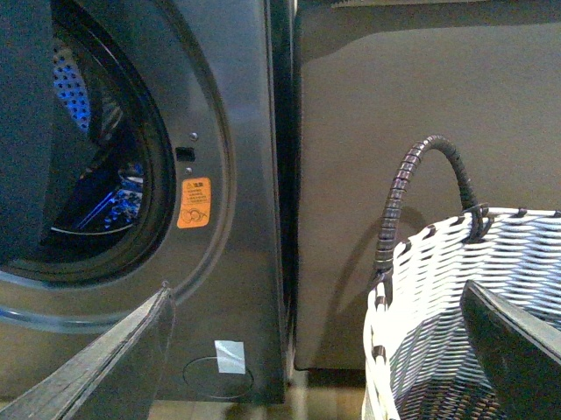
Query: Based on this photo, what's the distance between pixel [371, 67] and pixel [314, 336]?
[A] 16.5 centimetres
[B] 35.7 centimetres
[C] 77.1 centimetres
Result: B
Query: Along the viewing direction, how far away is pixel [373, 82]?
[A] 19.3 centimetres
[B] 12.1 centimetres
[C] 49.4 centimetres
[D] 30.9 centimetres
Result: D
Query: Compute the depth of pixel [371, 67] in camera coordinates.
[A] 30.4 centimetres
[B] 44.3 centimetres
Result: A
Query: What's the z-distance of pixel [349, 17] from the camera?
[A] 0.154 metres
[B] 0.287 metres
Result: B
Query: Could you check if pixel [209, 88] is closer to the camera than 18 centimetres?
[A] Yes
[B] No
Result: B
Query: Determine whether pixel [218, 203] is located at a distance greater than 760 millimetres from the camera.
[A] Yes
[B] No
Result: B
